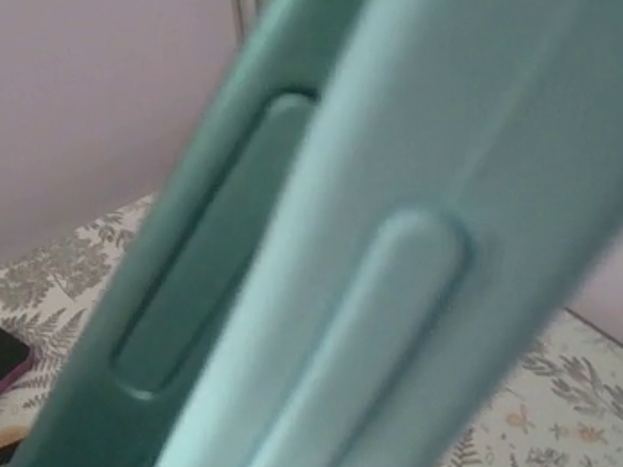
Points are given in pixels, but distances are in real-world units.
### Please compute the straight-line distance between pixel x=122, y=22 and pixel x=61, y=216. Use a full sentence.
Taking depth into account, pixel x=122, y=22 and pixel x=61, y=216 are 194 mm apart.

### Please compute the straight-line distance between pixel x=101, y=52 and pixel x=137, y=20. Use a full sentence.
Taking depth into account, pixel x=101, y=52 and pixel x=137, y=20 are 43 mm apart.

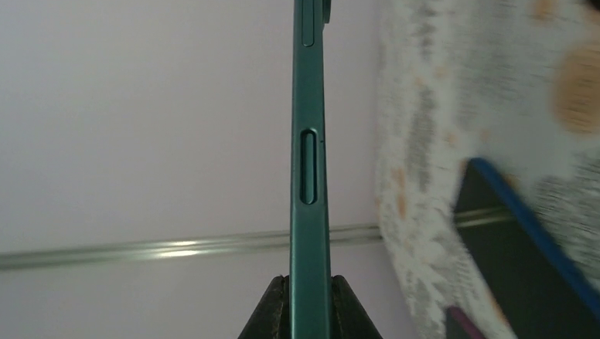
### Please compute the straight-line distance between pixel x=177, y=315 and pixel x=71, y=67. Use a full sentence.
Taking depth into account, pixel x=177, y=315 and pixel x=71, y=67 are 429 mm apart.

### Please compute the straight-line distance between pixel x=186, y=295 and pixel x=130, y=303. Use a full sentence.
Taking depth into account, pixel x=186, y=295 and pixel x=130, y=303 are 97 mm apart.

